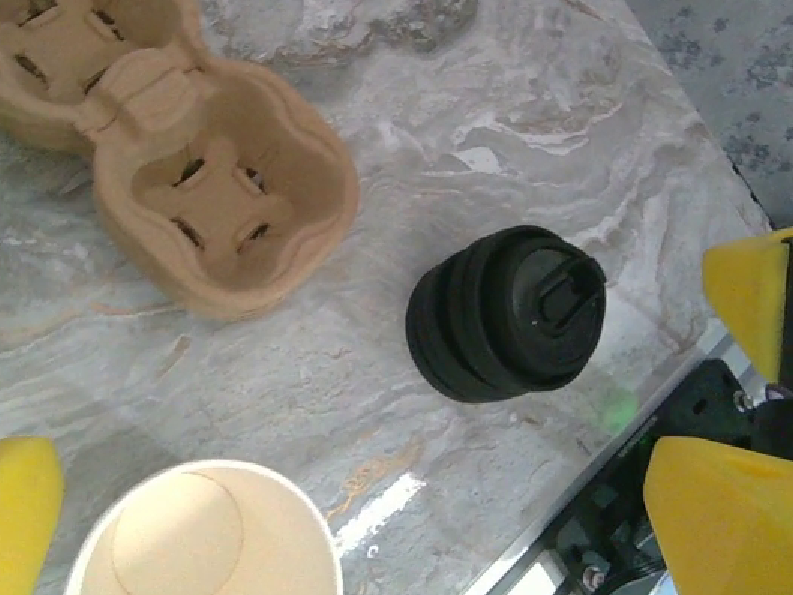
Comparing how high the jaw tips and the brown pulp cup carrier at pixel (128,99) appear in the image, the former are lower.
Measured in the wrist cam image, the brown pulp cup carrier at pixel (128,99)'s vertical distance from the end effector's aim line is 0.8 in up.
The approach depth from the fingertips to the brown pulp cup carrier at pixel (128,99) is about 7.3 in.
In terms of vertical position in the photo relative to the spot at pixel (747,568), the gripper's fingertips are further up.
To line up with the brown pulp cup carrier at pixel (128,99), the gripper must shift left.
